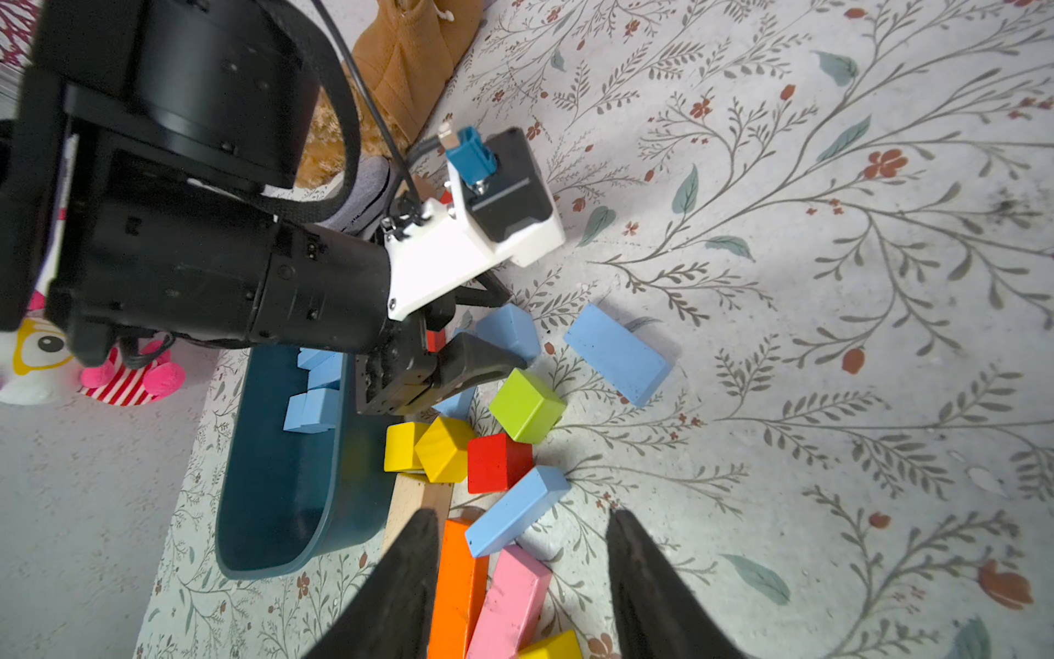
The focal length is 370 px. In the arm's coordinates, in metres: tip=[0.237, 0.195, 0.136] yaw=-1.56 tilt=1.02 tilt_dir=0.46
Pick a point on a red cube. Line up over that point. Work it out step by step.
Red cube: at (499, 458)
Where the gripper would land: (666, 515)
Error right in the image ~ -0.083 m
Error up in the image ~ 0.027 m
Image right, in the arm's axes = (cos(yaw), sin(yaw)) = (cos(-1.56), sin(-1.56)) = (0.011, -1.000)
Image up, in the arm's axes = (-sin(yaw), cos(yaw)) = (1.000, 0.011)
Move = error right * image right + error up * image up = -0.083 * (0.011, -1.000) + 0.027 * (1.000, 0.011) = (0.026, 0.083) m
Goal = tip + move = (0.237, 0.195) + (0.026, 0.083) = (0.263, 0.278) m
Distance to move = sqrt(0.026**2 + 0.083**2) = 0.087 m
Lined up before moving (within 0.02 m)? 0.087 >= 0.02, so no
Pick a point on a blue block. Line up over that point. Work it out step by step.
Blue block: at (605, 344)
Where the gripper would land: (666, 515)
Error right in the image ~ -0.018 m
Error up in the image ~ 0.085 m
Image right, in the arm's axes = (cos(yaw), sin(yaw)) = (cos(-1.56), sin(-1.56)) = (0.011, -1.000)
Image up, in the arm's axes = (-sin(yaw), cos(yaw)) = (1.000, 0.011)
Move = error right * image right + error up * image up = -0.018 * (0.011, -1.000) + 0.085 * (1.000, 0.011) = (0.085, 0.019) m
Goal = tip + move = (0.237, 0.195) + (0.085, 0.019) = (0.322, 0.214) m
Distance to move = sqrt(0.085**2 + 0.019**2) = 0.087 m
Lined up before moving (within 0.02 m)? 0.087 >= 0.02, so no
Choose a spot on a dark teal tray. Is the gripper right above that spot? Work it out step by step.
Dark teal tray: at (305, 497)
Where the gripper would land: (666, 515)
Error right in the image ~ -0.328 m
Error up in the image ~ 0.005 m
Image right, in the arm's axes = (cos(yaw), sin(yaw)) = (cos(-1.56), sin(-1.56)) = (0.011, -1.000)
Image up, in the arm's axes = (-sin(yaw), cos(yaw)) = (1.000, 0.011)
Move = error right * image right + error up * image up = -0.328 * (0.011, -1.000) + 0.005 * (1.000, 0.011) = (0.001, 0.328) m
Goal = tip + move = (0.237, 0.195) + (0.001, 0.328) = (0.238, 0.523) m
Distance to move = sqrt(0.001**2 + 0.328**2) = 0.328 m
Lined up (within 0.02 m)? 0.328 >= 0.02, so no
